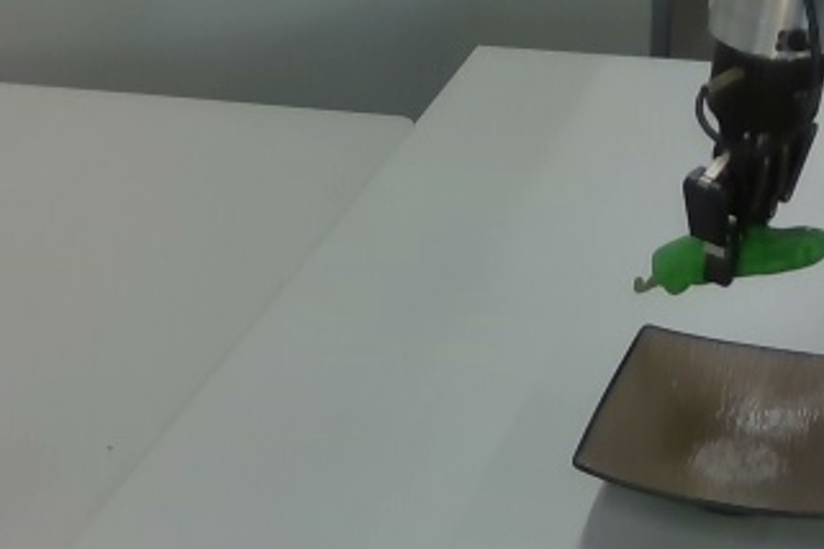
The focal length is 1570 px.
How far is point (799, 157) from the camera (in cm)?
112.0
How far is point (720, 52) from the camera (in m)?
1.03
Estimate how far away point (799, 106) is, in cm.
102.7
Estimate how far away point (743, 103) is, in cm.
102.9
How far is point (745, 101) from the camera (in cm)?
102.7
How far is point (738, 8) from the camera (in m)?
0.99
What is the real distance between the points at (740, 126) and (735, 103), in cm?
1.6
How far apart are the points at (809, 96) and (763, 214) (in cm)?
11.5
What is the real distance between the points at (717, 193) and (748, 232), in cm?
10.5
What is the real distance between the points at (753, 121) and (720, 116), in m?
0.03
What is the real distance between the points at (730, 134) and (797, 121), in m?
0.04
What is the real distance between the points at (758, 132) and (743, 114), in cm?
1.6
